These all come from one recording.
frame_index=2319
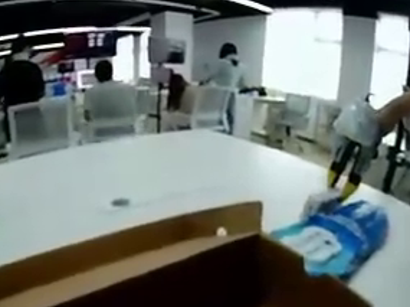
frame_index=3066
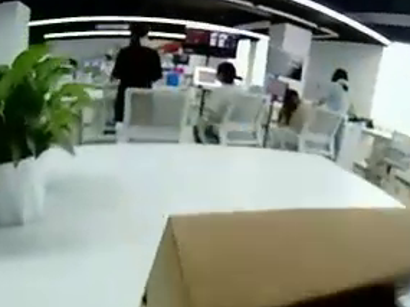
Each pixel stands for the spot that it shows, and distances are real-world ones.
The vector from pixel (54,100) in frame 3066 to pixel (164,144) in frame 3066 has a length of 62 cm.
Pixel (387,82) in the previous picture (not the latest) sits 392 cm from the camera.
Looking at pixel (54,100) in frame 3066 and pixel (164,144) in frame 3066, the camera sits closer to pixel (54,100) in frame 3066.
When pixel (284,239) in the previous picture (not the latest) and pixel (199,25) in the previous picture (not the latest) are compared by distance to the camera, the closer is pixel (284,239) in the previous picture (not the latest).
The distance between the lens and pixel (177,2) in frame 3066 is 575 cm.
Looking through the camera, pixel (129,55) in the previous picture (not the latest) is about 666 cm away.
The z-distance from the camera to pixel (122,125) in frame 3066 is 217 cm.
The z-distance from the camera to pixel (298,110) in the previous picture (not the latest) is 447 cm.
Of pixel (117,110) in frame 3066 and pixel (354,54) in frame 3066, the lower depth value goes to pixel (117,110) in frame 3066.
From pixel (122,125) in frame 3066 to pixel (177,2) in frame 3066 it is 467 cm.
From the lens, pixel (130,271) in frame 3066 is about 41 cm away.
